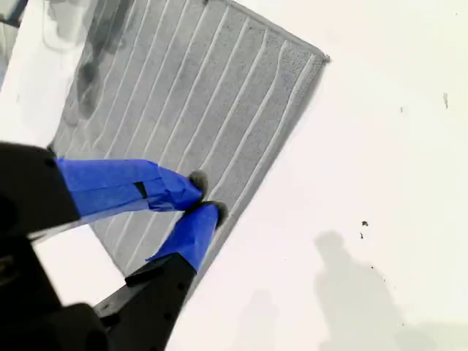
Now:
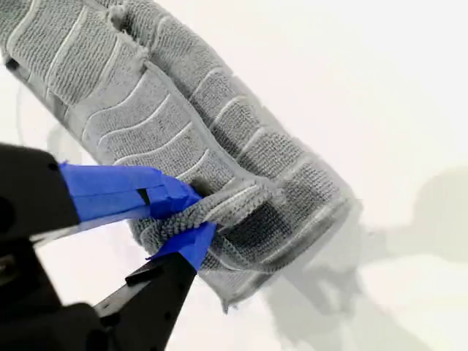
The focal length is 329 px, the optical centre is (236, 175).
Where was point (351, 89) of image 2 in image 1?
[286, 171]
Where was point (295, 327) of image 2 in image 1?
out of view
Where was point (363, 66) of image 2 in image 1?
[293, 156]
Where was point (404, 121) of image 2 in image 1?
[317, 195]
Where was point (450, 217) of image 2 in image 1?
[348, 269]
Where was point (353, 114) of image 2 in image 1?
[287, 188]
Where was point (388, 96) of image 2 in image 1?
[307, 177]
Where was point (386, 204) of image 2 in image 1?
[307, 256]
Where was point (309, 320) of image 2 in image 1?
out of view
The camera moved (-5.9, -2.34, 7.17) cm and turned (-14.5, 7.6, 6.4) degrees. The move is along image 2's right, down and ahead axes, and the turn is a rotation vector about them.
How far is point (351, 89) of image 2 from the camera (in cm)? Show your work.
Same point in image 1: (286, 171)
Lens distortion: small
Without the rotation = (286, 171) rotated by (14.5, -7.6, -6.4) degrees = (237, 83)
Parallax in x = 237 - 351 = -114 px
Pixels from centre = 237 - 236 = 1 px
Depth = (focal length * move right - pixels from centre * move ahead) / parallax = (329 * (-5.9) - 1 * 7.17) / (-114) = (-1941.1 - 7.17) / (-114) = -1948.27 / (-114) = 17.1 cm
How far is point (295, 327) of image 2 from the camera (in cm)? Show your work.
Same point in image 1: out of view, so can't triangulate
Estimated depth ≈ 22.4 cm
